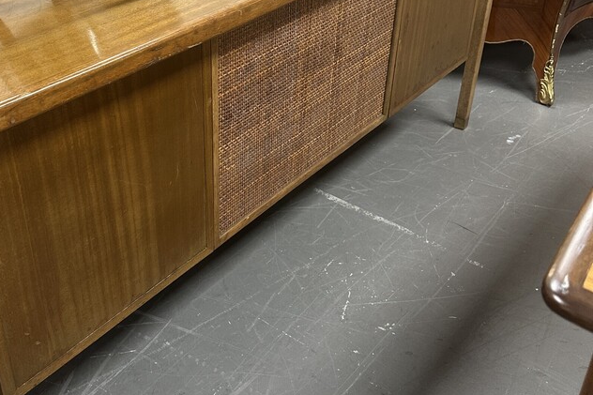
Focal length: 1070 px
1. What depth does the camera see the woven cane panel at (x=301, y=86) at? Answer in a sentence.
I'd say 2.33 m.
2. Which sits further from the lens, point (x=558, y=294) or the desk leg at (x=482, y=12)? Answer in a sentence.
It would be the desk leg at (x=482, y=12).
3. For this image, is point (x=133, y=60) less than 3 m away from the camera?
Yes.
4. How far from the metal scrollwork ornament at (x=547, y=84) is the woven cane panel at (x=301, y=86)? Answer in a sentence.
It comes to 1.11 m.
5. Estimate the true distance between the desk leg at (x=482, y=12) and point (x=133, y=60). Answer in a sentence.
It comes to 1.34 m.
6. Give me the depth of point (x=486, y=245). Answer in a sentence.
The depth is 2.56 m.
7. What depth does the camera see the metal scrollwork ornament at (x=547, y=84) at? Tell me briefly.
Approximately 3.12 m.
